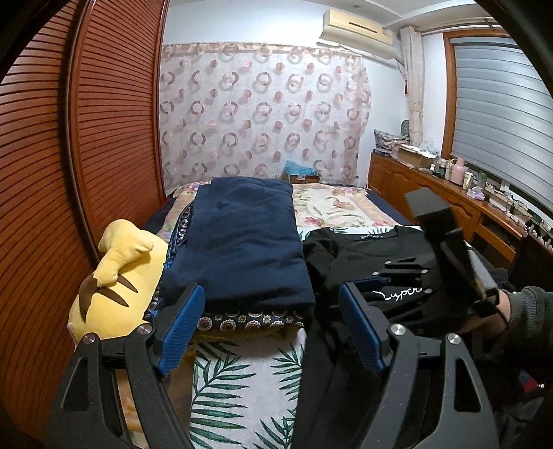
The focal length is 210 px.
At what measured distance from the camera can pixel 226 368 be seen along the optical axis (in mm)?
173

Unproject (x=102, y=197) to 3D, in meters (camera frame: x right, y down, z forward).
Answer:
(-0.572, -0.098, 0.532)

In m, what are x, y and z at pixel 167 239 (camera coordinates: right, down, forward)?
(-0.384, 0.050, 0.686)

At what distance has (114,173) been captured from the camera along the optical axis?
60.7 centimetres

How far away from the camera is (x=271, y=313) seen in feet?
0.63

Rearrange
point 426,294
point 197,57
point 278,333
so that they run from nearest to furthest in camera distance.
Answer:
1. point 426,294
2. point 278,333
3. point 197,57

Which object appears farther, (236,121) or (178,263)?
(236,121)

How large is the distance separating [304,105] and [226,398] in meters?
2.15

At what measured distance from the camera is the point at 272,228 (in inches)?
9.94

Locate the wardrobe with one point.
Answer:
(85, 155)

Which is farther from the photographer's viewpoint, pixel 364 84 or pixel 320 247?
pixel 364 84

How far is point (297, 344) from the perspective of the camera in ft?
0.67

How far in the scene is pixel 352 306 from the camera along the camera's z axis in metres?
0.09

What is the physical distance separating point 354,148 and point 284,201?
2.09m

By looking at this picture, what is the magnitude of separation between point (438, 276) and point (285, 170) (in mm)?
1979

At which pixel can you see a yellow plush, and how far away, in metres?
(117,287), 0.336 metres

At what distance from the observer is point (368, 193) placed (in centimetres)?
151.9

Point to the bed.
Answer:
(241, 380)

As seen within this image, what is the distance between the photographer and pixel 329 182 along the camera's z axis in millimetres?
2185

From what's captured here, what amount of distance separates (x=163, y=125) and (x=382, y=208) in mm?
1965
